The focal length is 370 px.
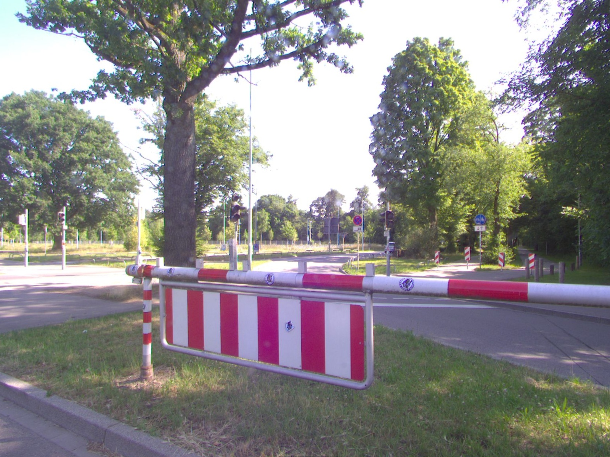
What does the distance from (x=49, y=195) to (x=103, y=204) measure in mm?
7612

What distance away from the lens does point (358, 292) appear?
12533mm

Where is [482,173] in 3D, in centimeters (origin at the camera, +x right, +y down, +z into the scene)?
(1137, -336, 2388)

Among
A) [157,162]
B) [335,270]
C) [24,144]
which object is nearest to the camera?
[335,270]

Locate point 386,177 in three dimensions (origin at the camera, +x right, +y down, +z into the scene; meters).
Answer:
(8.11, -4.91, 37.28)

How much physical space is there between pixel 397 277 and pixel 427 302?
8.24m

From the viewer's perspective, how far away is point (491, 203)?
80.9ft

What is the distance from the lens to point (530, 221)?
5687 centimetres

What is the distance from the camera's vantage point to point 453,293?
500 inches

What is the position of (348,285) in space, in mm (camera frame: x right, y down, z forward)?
(1751, 2208, 15015)

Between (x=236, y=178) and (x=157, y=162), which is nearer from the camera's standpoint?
(x=236, y=178)

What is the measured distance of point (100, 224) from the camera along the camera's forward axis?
5772 cm

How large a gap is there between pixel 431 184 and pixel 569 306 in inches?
997

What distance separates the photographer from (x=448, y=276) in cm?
1878

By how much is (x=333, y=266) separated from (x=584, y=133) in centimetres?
1821

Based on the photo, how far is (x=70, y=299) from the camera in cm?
920

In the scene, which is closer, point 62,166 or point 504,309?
point 504,309

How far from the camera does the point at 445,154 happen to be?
90.3 ft

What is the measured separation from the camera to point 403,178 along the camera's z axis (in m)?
42.9

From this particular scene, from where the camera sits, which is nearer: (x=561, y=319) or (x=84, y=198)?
(x=561, y=319)

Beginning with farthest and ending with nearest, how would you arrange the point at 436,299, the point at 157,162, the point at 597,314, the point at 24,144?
the point at 24,144 > the point at 157,162 > the point at 436,299 > the point at 597,314

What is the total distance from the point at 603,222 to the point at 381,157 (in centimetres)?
2201

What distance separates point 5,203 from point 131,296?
45.1m
